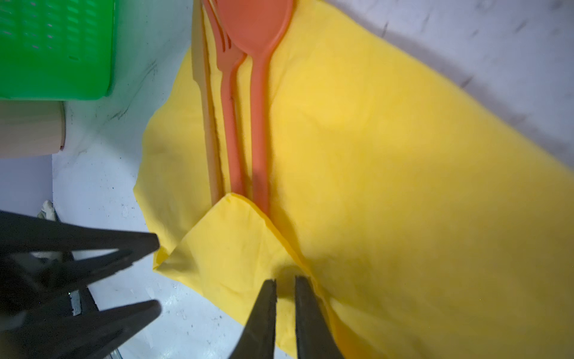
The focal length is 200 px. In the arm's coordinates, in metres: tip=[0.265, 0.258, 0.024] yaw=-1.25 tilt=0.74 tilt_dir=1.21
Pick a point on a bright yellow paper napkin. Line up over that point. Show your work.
Bright yellow paper napkin: at (372, 156)
Where the gripper would land: (282, 287)
Offset right in the picture ≈ 0.039 m
Offset up in the picture ≈ 0.058 m
Picture right, in the arm's axes = (cos(yaw), sin(yaw)) = (cos(-1.25), sin(-1.25)) = (0.315, -0.949)
Picture up, in the arm's axes = (-sin(yaw), cos(yaw)) = (0.949, 0.315)
Move = offset right × picture right + offset up × picture up = 0.039 × (0.315, -0.949) + 0.058 × (0.949, 0.315) = (0.067, -0.019) m
New position = tip + move = (0.265, 0.258) + (0.067, -0.019) = (0.332, 0.239) m
Distance to move = √(0.067² + (-0.019)²) = 0.070 m
Lined up before the move (within 0.02 m)? 0.070 ≥ 0.02, so no
